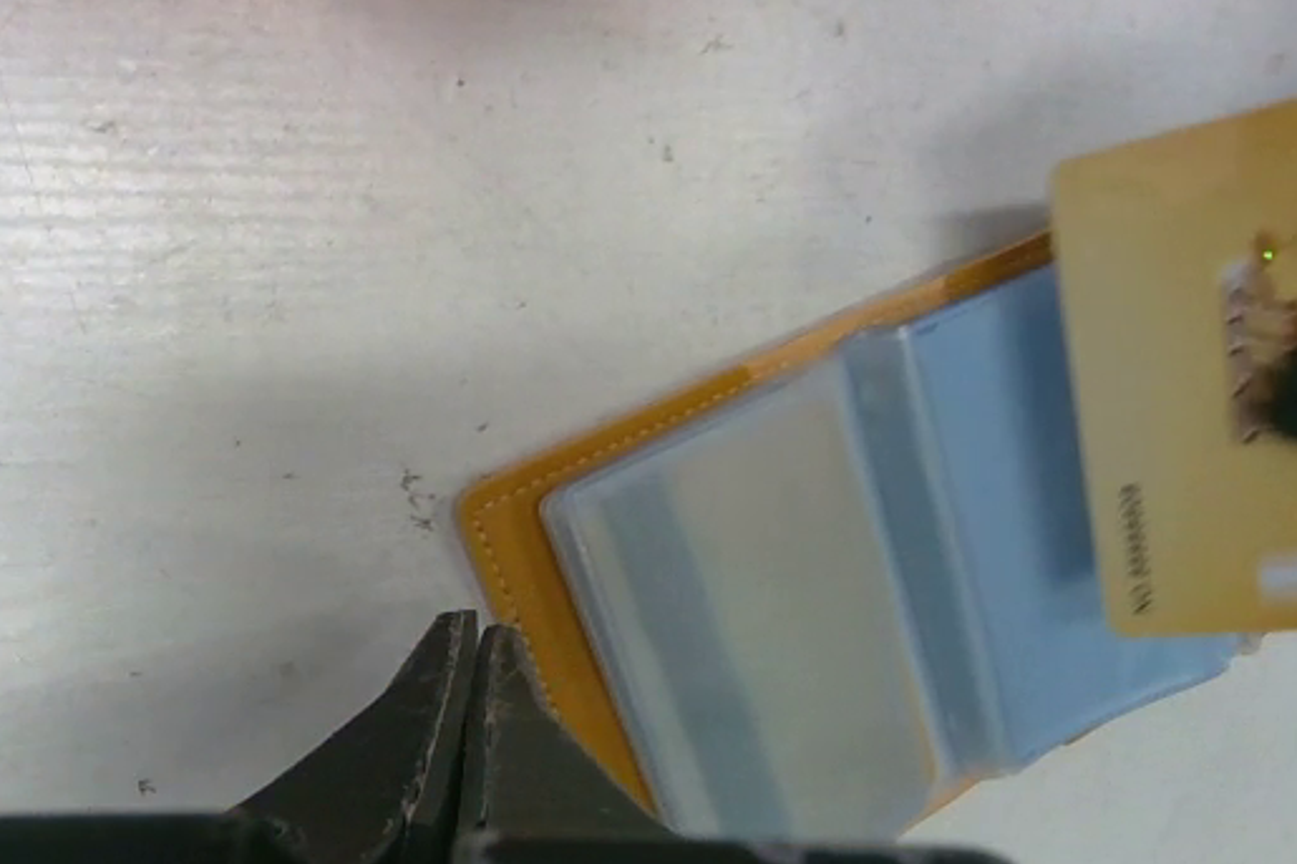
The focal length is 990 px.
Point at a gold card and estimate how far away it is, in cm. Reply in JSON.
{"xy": [1184, 230], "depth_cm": 14.9}
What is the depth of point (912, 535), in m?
0.19
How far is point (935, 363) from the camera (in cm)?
17.9
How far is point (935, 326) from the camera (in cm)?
17.8
